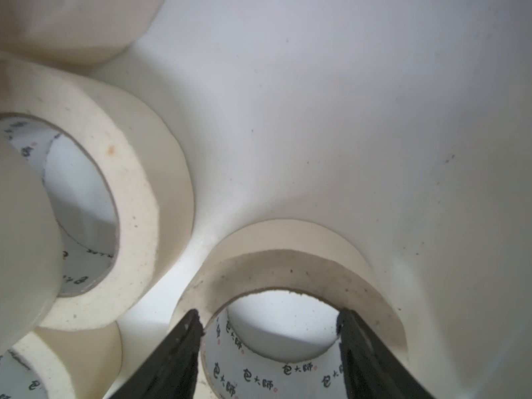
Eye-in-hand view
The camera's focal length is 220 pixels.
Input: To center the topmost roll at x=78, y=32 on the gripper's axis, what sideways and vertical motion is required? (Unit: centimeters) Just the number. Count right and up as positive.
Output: (-8.3, 10.4)
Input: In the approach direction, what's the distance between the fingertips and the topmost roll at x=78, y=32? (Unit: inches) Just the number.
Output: 2.0
